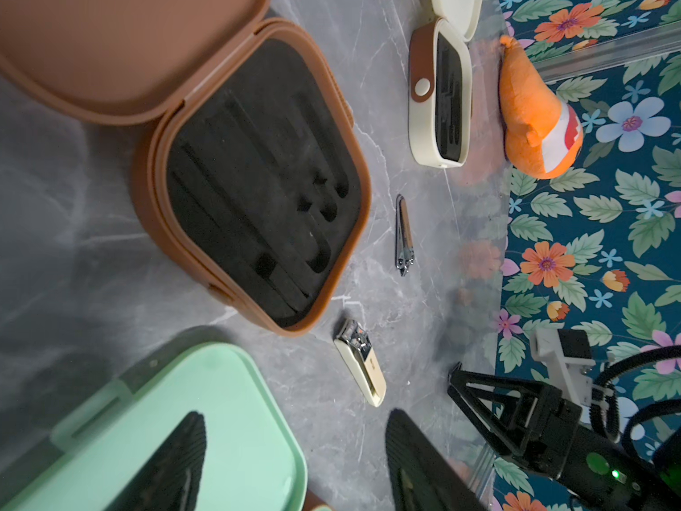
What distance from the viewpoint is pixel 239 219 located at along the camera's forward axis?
115 millimetres

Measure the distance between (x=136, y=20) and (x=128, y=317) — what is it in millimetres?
87

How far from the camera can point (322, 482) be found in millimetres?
198

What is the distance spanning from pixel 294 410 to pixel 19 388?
4.93 inches

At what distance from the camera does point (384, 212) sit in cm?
23.9

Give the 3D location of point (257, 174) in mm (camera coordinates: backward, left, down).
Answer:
(-120, 35, -31)

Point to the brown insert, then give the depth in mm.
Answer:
(258,185), 121 mm

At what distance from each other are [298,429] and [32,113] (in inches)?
7.01

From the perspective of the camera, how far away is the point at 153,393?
102 mm

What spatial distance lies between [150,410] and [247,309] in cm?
4.9

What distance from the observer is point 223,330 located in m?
0.127

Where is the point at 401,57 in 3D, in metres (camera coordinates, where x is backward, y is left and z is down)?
(-0.244, -0.046, -0.146)

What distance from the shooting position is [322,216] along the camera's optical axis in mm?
156

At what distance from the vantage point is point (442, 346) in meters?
0.380

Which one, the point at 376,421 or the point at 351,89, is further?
the point at 376,421

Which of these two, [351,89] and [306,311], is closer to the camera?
[306,311]

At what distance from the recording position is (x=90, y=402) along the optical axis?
88 mm

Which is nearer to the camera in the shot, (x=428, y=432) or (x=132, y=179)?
(x=132, y=179)
